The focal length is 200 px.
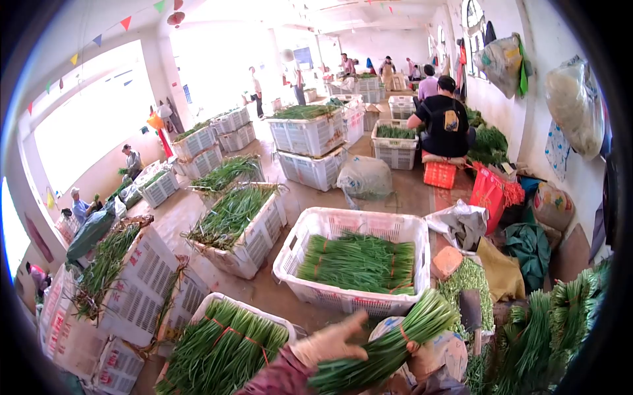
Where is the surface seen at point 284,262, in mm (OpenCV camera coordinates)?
(-130, 307, 945)

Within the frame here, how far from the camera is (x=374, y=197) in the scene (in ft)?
5.470

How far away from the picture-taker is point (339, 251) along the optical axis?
1.078 metres

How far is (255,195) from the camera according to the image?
1378 millimetres

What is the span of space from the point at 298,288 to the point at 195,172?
276.9 centimetres

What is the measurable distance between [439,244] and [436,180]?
0.693m

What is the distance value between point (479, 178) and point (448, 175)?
45.6 cm

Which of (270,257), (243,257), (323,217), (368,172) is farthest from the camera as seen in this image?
(368,172)

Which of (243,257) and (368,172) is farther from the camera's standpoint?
(368,172)

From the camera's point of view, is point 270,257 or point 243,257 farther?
point 270,257

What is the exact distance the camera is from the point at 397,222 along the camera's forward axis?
1016mm

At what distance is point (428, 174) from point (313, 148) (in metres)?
1.099

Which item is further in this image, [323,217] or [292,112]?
[292,112]

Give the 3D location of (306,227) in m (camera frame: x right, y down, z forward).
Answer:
(-0.026, 0.160, 1.159)

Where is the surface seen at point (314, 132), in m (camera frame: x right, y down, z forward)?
(0.025, -0.532, 1.533)

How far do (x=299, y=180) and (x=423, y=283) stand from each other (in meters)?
1.543

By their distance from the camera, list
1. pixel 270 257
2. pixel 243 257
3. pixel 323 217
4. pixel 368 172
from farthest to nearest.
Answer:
pixel 368 172
pixel 270 257
pixel 323 217
pixel 243 257

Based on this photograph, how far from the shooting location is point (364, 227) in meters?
1.099

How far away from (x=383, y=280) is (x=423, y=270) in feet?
0.698

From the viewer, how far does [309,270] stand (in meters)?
1.033

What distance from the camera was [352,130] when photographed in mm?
2430

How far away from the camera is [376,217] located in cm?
104.3

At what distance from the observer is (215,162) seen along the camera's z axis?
9.987ft
